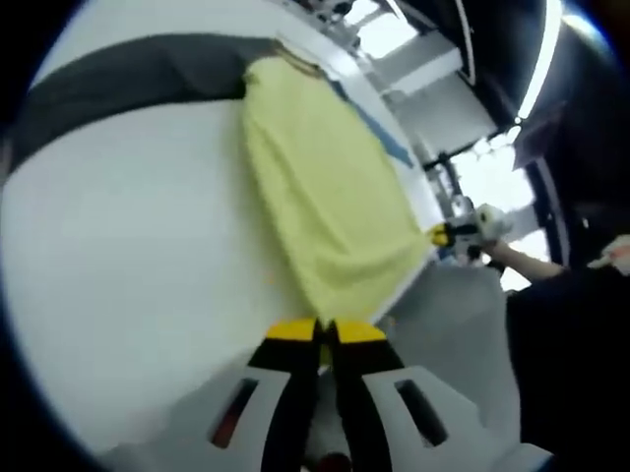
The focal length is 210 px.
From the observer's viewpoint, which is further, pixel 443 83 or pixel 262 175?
pixel 443 83

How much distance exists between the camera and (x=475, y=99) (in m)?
3.112

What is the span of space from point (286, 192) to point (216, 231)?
0.063 m

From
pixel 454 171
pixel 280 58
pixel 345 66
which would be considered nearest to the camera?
pixel 280 58

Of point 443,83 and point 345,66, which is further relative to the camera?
point 443,83

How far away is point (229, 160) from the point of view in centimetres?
13.0

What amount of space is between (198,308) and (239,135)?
0.127m

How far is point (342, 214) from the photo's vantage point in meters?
0.203

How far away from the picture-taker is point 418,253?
334 millimetres

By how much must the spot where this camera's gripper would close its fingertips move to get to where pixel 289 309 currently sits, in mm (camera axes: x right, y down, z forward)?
(-19, 0, 2)

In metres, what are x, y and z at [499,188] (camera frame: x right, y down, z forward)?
(3.348, -0.804, 2.879)

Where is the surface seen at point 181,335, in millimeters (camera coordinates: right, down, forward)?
(-68, 50, 74)

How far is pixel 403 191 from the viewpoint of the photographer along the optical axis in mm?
403

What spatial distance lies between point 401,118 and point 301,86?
512.0 cm

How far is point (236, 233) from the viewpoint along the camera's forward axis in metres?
0.119

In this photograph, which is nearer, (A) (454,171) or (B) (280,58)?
(B) (280,58)

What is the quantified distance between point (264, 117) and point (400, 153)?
20.47 inches

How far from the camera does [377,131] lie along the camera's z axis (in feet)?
1.555

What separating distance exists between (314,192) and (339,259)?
0.199 feet

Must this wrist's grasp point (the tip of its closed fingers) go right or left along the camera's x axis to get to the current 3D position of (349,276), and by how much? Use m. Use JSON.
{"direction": "right", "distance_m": 0.025}

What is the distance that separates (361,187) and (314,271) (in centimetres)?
15.3

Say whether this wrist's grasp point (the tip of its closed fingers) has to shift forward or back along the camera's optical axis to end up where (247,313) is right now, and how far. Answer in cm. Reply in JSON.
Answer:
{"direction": "back", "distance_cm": 1.9}

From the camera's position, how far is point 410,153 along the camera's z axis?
758 mm

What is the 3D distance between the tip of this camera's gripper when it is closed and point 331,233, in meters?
0.071

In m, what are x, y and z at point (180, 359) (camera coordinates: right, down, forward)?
(-0.068, 0.061, 0.068)

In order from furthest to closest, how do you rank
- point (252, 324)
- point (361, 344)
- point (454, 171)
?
point (454, 171) → point (252, 324) → point (361, 344)

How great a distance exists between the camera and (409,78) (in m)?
3.234
